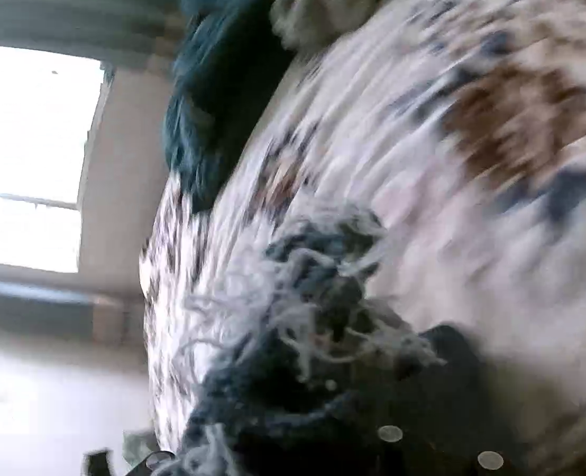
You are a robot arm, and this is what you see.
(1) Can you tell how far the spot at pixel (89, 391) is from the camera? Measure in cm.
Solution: ~181.5 centimetres
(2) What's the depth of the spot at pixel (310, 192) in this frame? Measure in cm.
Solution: ~47.3 centimetres
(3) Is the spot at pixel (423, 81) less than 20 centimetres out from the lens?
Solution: nope
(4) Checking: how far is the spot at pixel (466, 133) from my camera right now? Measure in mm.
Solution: ~267 millimetres
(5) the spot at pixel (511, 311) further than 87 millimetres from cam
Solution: yep
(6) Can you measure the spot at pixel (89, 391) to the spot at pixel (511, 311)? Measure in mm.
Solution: ~2510 millimetres
